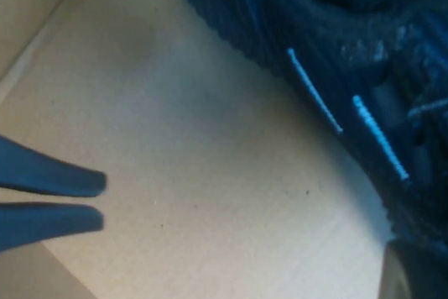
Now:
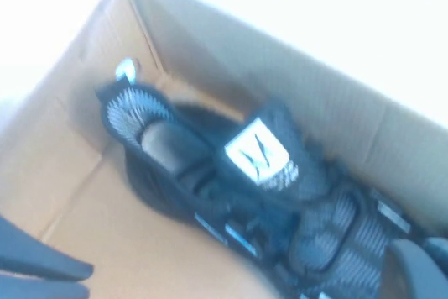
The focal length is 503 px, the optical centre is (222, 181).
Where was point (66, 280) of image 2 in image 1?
moved
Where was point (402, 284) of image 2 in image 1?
on the gripper
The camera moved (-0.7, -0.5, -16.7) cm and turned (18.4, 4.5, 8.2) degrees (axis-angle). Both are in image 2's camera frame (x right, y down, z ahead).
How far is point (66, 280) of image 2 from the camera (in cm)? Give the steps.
In image 1: it moved, so can't triangulate
Depth ≈ 22.5 cm
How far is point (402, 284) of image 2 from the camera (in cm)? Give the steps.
In image 1: it moves with the camera, so can't triangulate
Depth ≈ 10.1 cm
